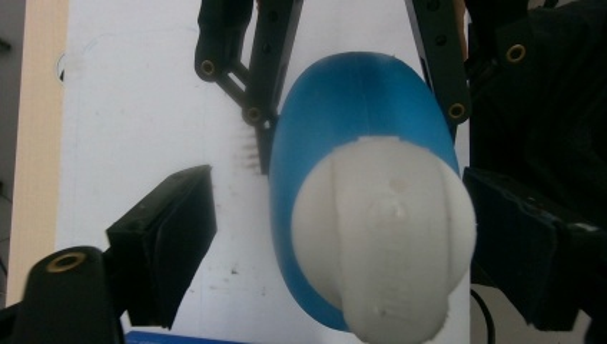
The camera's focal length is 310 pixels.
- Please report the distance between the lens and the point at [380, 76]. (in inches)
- 3.2 in
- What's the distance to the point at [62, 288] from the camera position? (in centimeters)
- 6.5 cm
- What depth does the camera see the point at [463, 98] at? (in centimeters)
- 8.6 cm
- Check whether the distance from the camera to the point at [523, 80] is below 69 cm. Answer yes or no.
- Yes
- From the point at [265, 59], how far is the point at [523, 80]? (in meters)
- 0.466 m
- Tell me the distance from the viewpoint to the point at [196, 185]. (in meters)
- 0.105 m
